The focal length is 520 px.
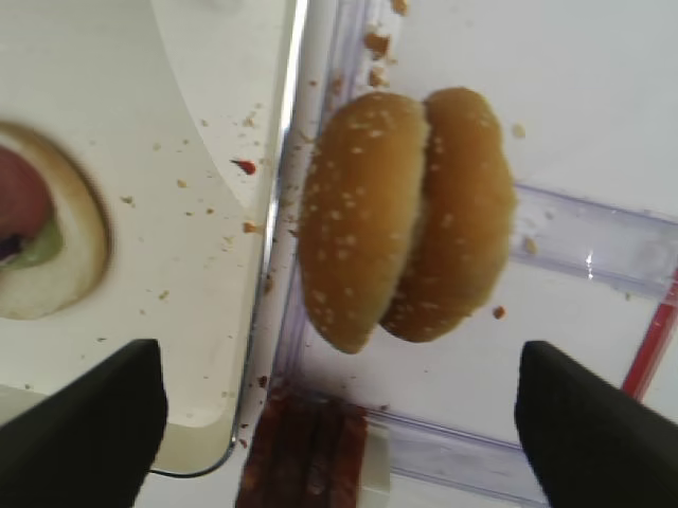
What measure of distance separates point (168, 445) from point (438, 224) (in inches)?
7.93

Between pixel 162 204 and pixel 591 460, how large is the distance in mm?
199

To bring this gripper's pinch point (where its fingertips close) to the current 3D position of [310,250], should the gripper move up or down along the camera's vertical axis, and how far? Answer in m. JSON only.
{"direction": "up", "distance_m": 0.029}

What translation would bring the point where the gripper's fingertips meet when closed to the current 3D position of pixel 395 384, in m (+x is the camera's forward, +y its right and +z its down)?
(0.142, 0.027, 0.041)

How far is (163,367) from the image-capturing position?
26.3cm

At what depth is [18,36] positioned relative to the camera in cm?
21.5

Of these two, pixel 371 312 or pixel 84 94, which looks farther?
pixel 84 94

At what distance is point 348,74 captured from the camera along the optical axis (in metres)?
0.214

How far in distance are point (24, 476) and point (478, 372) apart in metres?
0.219

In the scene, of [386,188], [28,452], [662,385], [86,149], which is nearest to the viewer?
[28,452]

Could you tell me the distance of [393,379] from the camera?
0.260 meters

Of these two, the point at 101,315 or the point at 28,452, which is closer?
the point at 28,452

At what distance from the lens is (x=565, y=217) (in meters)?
0.228

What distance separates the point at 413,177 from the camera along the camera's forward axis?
5.45 inches

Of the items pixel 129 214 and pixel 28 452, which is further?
pixel 129 214

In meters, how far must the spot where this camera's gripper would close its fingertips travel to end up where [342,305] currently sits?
0.028

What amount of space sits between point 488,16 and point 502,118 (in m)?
0.040

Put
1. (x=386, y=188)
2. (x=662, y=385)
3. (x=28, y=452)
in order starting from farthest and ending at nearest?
(x=662, y=385) → (x=386, y=188) → (x=28, y=452)

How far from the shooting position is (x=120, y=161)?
23.0cm

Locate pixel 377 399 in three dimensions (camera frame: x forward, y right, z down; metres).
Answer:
(0.264, 0.018, 0.082)

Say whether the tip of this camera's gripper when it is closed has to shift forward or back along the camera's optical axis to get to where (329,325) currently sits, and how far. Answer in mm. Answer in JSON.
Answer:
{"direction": "forward", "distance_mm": 32}

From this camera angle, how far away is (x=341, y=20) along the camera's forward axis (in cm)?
20.8

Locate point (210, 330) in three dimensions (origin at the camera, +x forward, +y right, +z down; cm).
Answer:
(25.5, -6.5, 4.6)

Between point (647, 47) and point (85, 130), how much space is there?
0.769 feet

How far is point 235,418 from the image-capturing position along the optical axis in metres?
0.262

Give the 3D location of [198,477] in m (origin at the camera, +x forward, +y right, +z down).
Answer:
(0.285, -0.078, 0.131)

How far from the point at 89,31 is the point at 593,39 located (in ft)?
0.664
